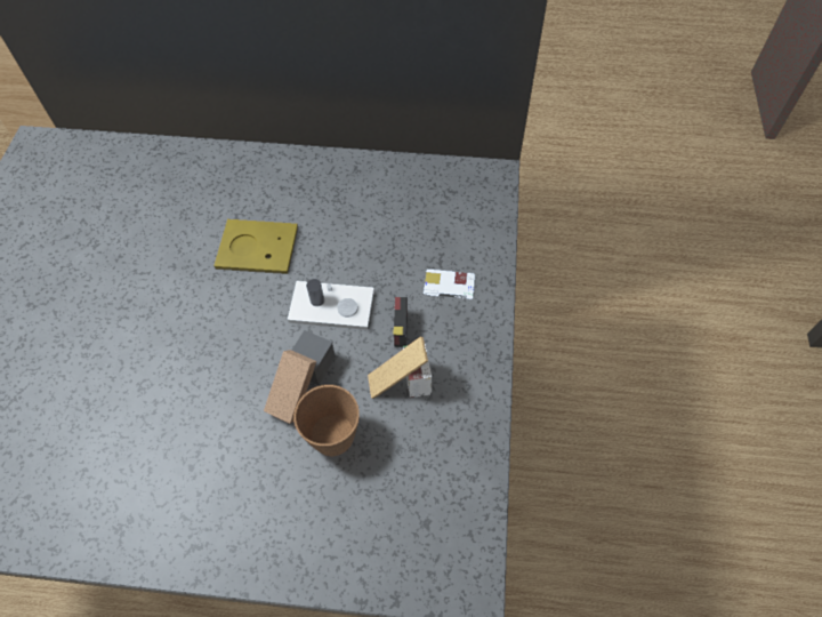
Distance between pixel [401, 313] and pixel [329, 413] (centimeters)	20.0 cm
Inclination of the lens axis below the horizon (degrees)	58°
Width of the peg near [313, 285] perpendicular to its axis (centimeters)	2.6 cm
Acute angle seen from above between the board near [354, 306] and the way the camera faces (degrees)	83°
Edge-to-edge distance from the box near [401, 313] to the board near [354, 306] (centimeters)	4.3 cm
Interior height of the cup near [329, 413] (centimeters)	7.6 cm
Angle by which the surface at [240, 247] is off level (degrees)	1°
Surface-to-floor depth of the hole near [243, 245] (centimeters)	0.6 cm
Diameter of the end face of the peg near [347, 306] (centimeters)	3.5 cm
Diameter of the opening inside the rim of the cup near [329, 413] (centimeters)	9.0 cm
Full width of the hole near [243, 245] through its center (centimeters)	5.0 cm
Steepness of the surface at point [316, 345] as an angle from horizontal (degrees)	0°
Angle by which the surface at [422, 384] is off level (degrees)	90°
